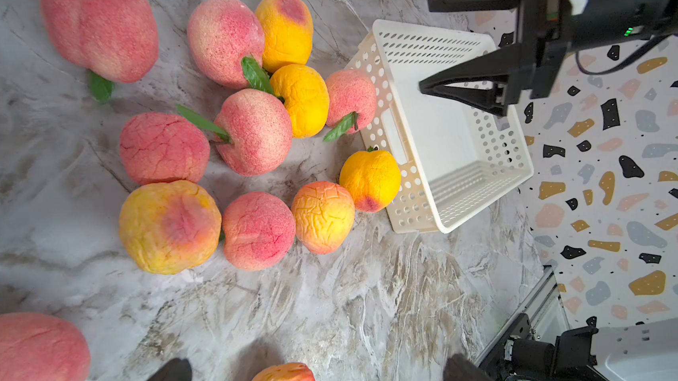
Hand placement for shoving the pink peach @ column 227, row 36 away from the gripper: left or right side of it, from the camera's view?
right
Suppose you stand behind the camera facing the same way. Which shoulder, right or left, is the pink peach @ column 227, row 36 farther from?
right
